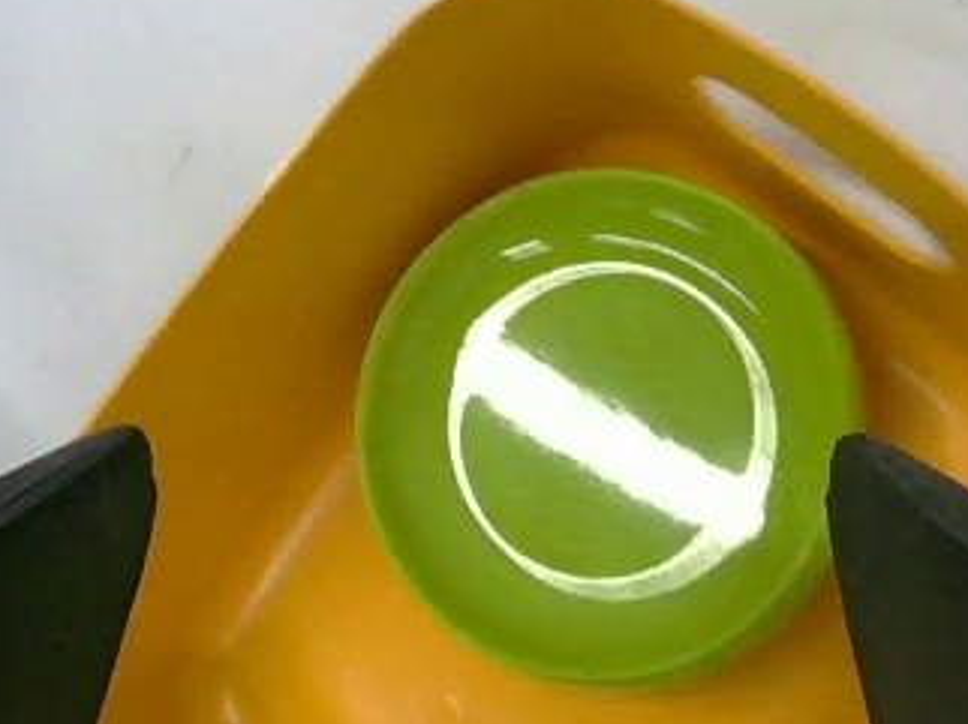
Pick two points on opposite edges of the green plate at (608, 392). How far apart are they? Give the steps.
Physical span ≈ 14.9 cm
Edges: (552, 673), (658, 174)
Span in the image = √((658 - 552)² + (673 - 174)²) = 510 px
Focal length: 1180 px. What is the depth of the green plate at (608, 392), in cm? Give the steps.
Depth = focal length × physical span / span in the image = 1180 × 14.9 / 510 = 34.5 cm
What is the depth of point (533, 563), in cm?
35.0
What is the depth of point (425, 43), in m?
0.33
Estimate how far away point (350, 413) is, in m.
0.41
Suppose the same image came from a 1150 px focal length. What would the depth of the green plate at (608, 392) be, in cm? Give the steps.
Depth = focal length × physical span / span in the image = 1150 × 14.9 / 510 = 33.6 cm
